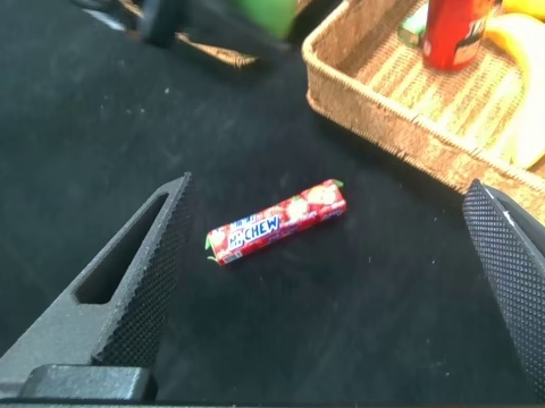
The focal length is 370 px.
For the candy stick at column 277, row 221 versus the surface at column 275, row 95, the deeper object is the surface at column 275, row 95.
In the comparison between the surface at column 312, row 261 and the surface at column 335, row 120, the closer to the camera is the surface at column 312, row 261.
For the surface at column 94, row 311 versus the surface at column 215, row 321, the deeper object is the surface at column 215, row 321.
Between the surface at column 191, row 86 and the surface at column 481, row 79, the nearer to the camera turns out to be the surface at column 481, row 79.
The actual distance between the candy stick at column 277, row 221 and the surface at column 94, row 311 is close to 254 millimetres.
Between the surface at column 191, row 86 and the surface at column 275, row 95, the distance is 103 millimetres.
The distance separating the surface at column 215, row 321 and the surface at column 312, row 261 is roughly 100 millimetres.
